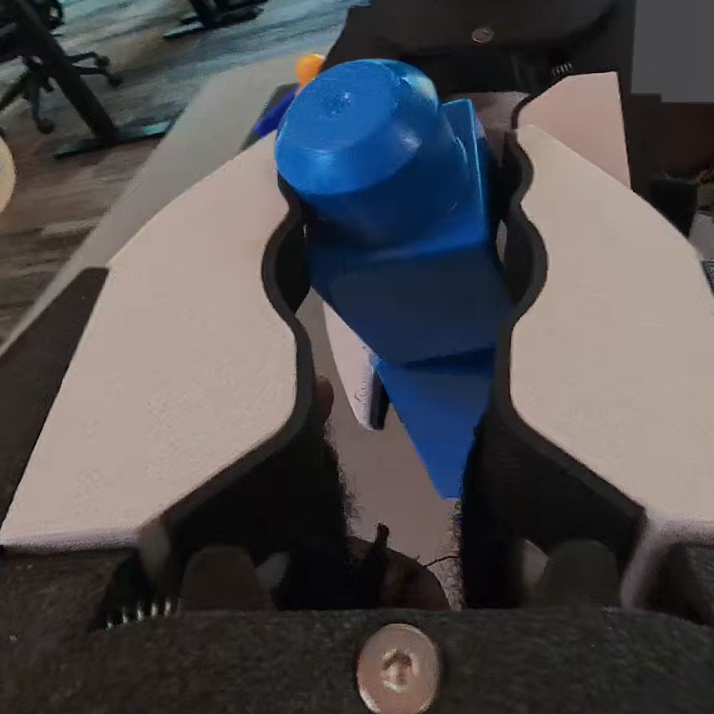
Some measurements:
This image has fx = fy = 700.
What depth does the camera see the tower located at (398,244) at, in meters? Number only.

0.108

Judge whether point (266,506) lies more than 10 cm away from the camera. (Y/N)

N

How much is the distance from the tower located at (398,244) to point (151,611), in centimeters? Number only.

5.8

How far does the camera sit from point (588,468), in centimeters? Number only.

7.1

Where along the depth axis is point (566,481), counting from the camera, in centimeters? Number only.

7.1

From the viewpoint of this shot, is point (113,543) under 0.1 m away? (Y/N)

Y

